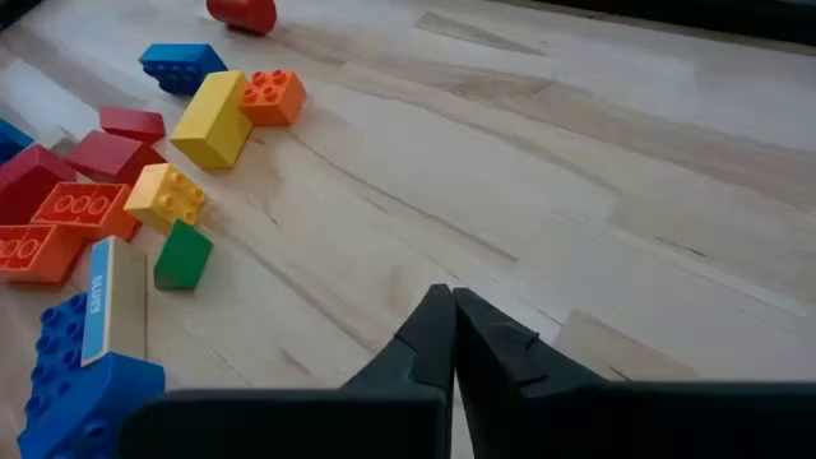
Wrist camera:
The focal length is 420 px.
Prompt: which way does the red block @ (x=137, y=125) move in the image to get to the green block @ (x=185, y=250), up or down?
Response: Down.

Prompt: Tell me: which way should the gripper move sideways to line up with the red block @ (x=137, y=125), left or right?
Response: Left.

Prompt: Is the blue block @ (x=176, y=64) located at a straight-line distance greater than 20 centimetres from the gripper's fingertips? Answer yes or no.
Response: Yes.

Prompt: The blue brick @ (x=15, y=140) remains still. In the picture, must the green block @ (x=185, y=250) travel down or up to get to it?
Response: Up.

Prompt: Which way should someone move the green block @ (x=185, y=250) so it appears centred left-to-right in the photo, with the camera unchanged?
Response: Right.

